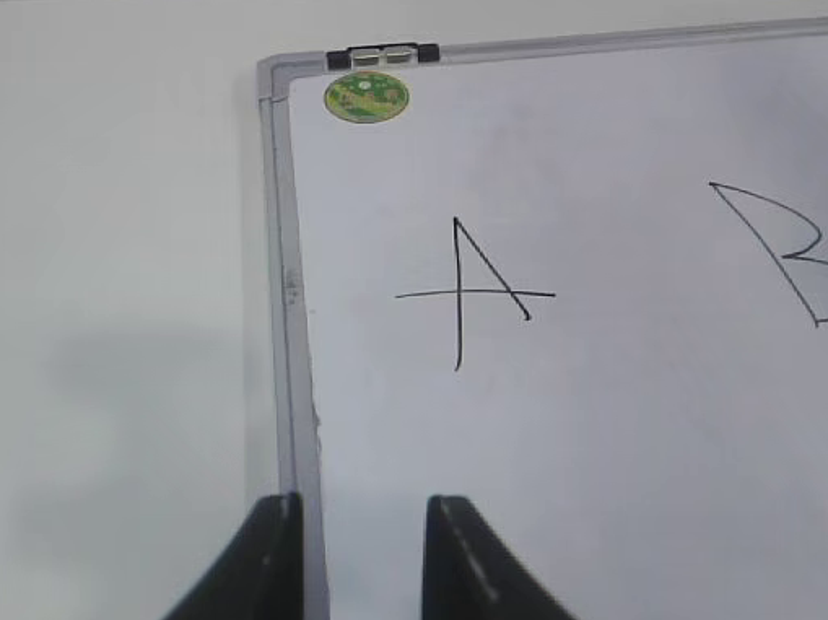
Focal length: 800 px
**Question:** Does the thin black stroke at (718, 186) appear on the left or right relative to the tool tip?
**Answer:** Right.

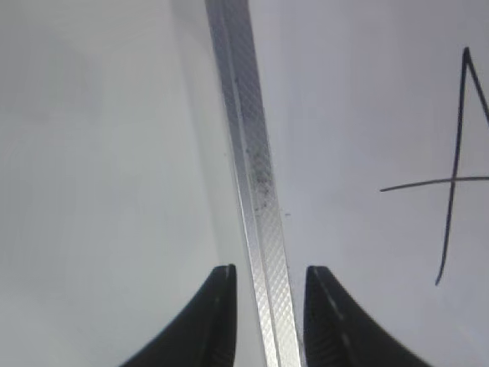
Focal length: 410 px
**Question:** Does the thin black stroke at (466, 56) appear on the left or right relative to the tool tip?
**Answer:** Right.

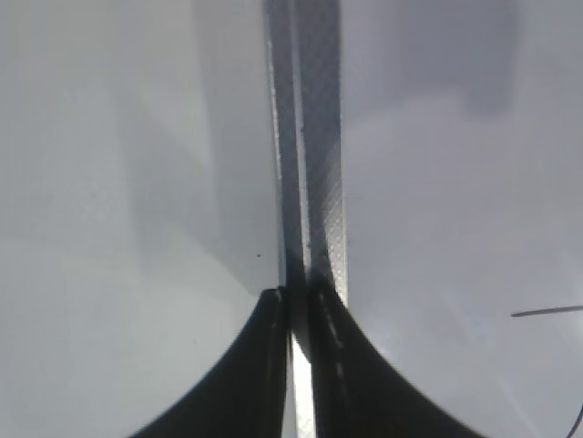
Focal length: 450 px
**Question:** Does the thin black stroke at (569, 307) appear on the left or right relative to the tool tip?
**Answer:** Right.

